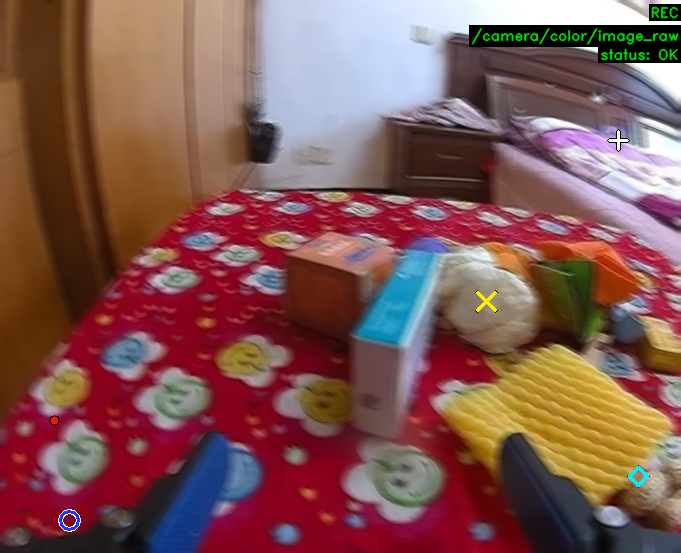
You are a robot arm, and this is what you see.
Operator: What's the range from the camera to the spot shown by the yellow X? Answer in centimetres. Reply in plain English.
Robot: From where the picture was taken, the spot shown by the yellow X is about 19.9 cm away.
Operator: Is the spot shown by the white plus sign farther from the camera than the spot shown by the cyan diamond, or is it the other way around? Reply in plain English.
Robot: Out of the spot shown by the white plus sign and the spot shown by the cyan diamond, the one further from the camera is the spot shown by the white plus sign.
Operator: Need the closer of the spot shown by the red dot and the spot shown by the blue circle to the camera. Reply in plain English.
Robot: Of the spot shown by the red dot and the spot shown by the blue circle, the lower depth value goes to the spot shown by the blue circle.
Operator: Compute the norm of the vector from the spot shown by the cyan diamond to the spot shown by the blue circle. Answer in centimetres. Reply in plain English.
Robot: The estimated distance from the spot shown by the blue circle to the spot shown by the cyan diamond is 24.1 cm.
